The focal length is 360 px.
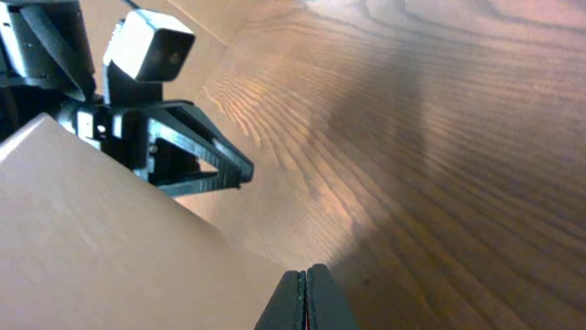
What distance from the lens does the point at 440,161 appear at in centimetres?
26.9

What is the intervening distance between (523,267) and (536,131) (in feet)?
0.288

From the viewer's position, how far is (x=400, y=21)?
1.293 ft

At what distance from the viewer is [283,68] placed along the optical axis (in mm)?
592

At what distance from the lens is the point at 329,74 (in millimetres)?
461

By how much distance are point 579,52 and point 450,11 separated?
0.141 metres

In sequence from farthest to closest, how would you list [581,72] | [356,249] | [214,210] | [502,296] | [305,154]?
[214,210] > [305,154] > [356,249] > [581,72] > [502,296]

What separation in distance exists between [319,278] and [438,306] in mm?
173

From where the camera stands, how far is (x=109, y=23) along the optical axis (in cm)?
81.1

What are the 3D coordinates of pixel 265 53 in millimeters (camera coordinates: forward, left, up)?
(690, 52, 213)

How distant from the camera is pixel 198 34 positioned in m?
0.913

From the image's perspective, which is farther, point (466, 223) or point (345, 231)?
point (345, 231)

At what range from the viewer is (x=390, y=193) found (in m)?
0.293

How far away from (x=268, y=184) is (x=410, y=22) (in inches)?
9.71

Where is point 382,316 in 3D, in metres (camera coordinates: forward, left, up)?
(0.248, -0.063, -0.105)

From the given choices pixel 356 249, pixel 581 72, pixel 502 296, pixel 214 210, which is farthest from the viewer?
pixel 214 210

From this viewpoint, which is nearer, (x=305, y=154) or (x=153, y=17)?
(x=153, y=17)

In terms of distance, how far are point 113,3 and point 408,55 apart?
28.45 inches

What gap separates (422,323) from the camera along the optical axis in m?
0.223

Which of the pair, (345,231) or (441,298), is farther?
(345,231)

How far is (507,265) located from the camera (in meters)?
0.201

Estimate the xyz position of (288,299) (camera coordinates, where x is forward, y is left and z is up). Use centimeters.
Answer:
(7.3, 0.1, -2.7)

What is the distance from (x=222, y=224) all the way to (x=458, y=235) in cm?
34.0
